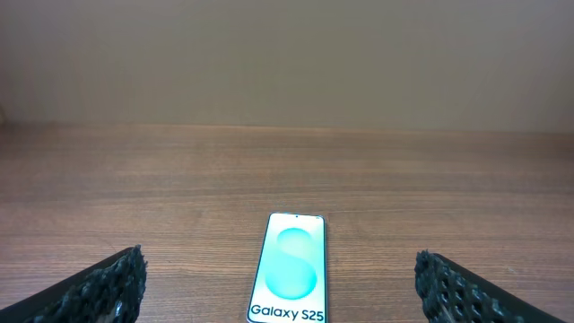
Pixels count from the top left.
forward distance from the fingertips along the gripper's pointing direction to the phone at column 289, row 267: 14.1 centimeters
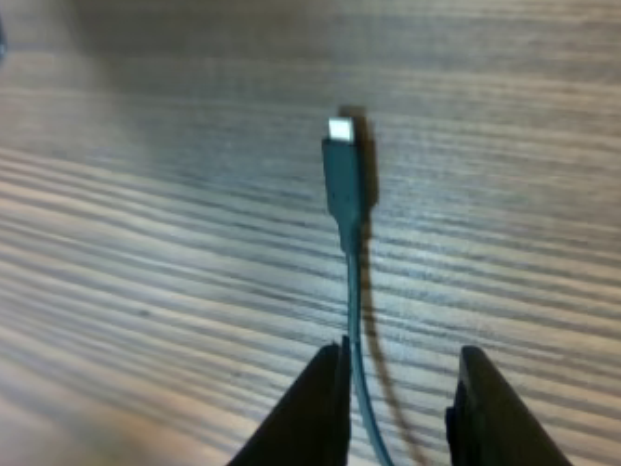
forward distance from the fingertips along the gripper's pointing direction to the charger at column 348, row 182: 7.9 centimeters
